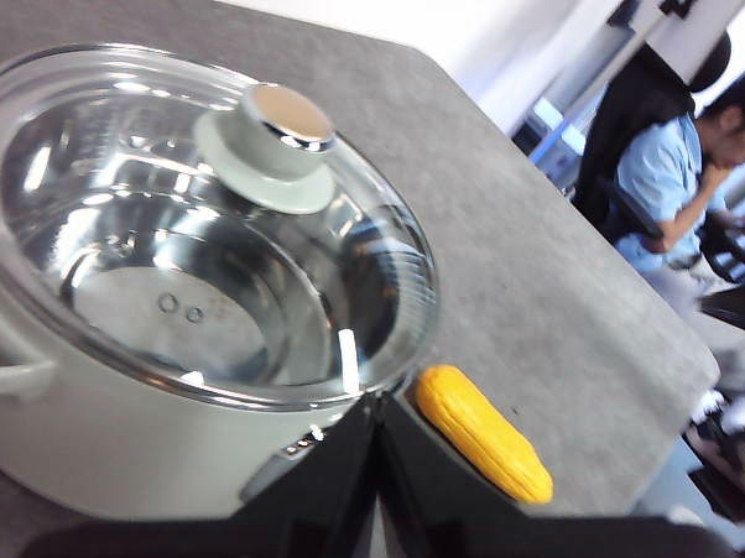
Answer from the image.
- how far do the fingers have to go forward to get to the lid at (x=192, y=222)
I need it in metres. Number only.
= 0.253
- Test item: indicate whether the lid at (x=192, y=222) is located left or right of the gripper.
= left
